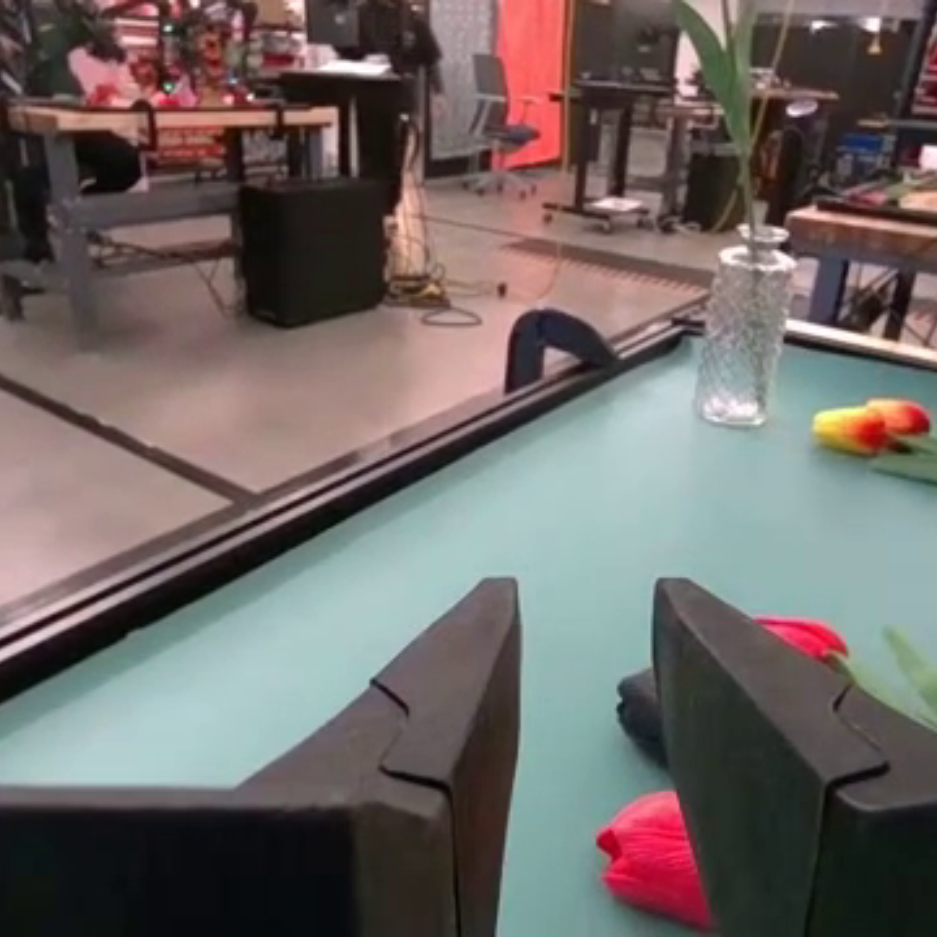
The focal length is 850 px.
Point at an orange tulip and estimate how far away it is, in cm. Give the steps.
Position in the image: (852, 428)
Opposite edges: (813, 430), (886, 430)
Apparent size = 886 − 813 = 73 px
True size ≈ 4.7 cm
Distance from the camera = focal length × true size ÷ apparent size = 850 × 4.7 ÷ 73 = 54.7 cm
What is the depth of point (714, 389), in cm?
60.2
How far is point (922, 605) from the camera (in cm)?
40.2
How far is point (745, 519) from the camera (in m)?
0.471
